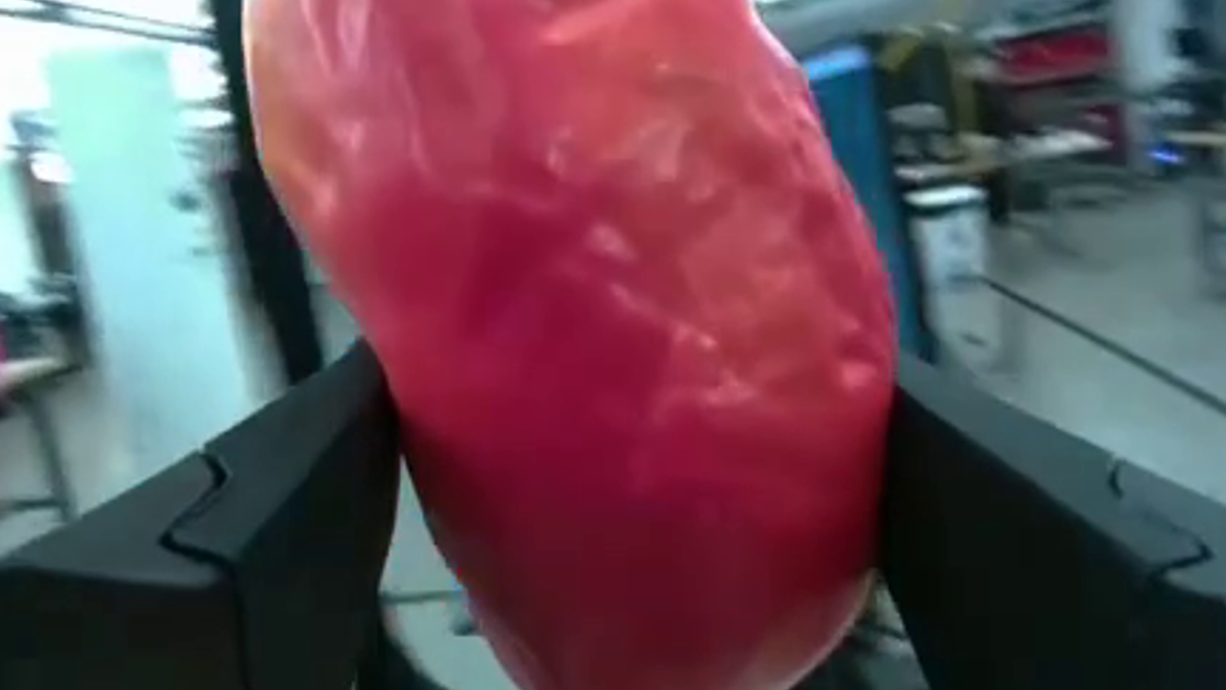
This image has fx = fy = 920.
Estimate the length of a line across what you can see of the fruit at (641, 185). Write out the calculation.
True size ≈ 4.8 cm
Endpoints: (355, 316), (812, 108)
Size in the image = √((812 − 355)² + (316 − 108)²) = 502 px
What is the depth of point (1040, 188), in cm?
483.8
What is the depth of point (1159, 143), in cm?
474.0
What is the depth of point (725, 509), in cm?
8.3
